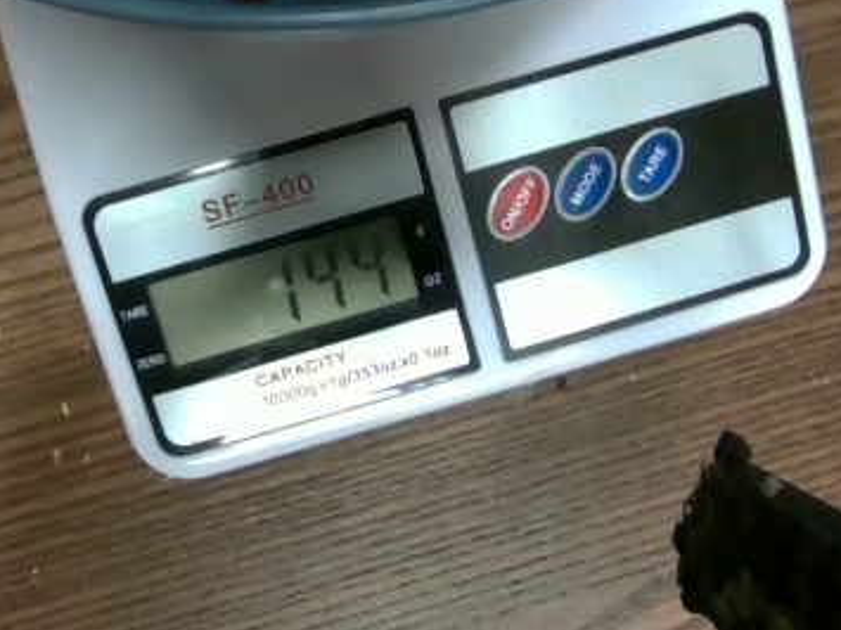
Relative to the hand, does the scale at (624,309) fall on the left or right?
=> Right
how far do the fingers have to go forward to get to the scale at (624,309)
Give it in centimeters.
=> 6.7 centimeters
